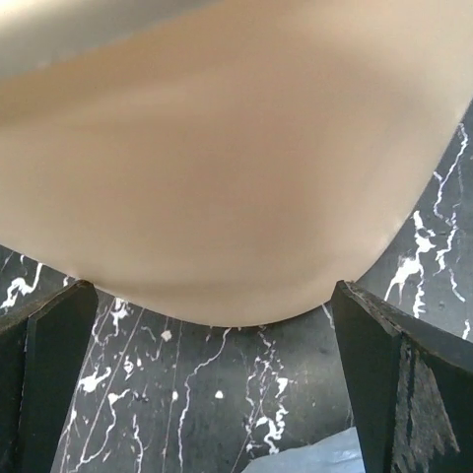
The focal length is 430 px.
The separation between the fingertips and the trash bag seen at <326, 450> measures 5.2 inches.
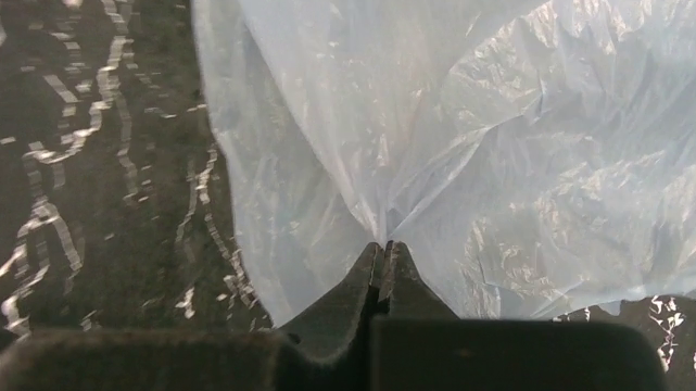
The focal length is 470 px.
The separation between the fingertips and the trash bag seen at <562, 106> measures 4.8 inches.
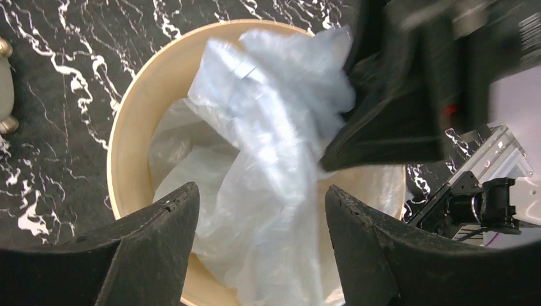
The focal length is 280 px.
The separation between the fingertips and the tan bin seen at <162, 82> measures 5.1 inches.
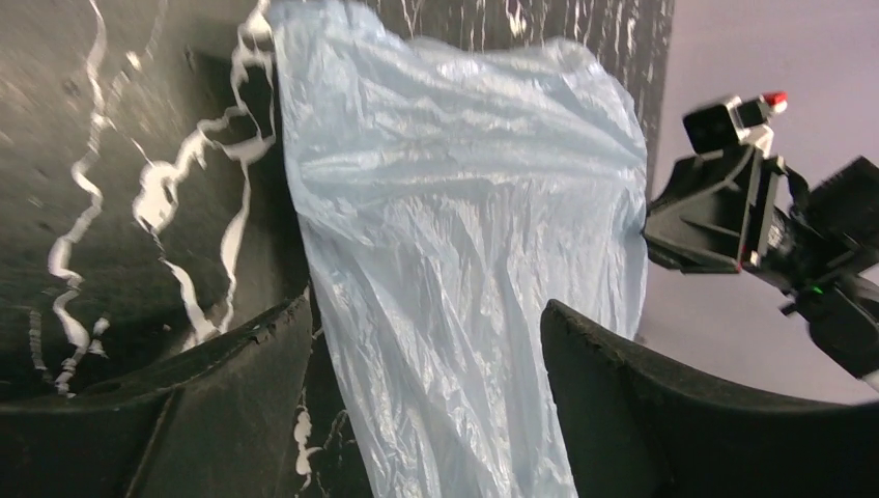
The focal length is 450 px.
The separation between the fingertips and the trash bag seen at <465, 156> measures 3.8 inches.
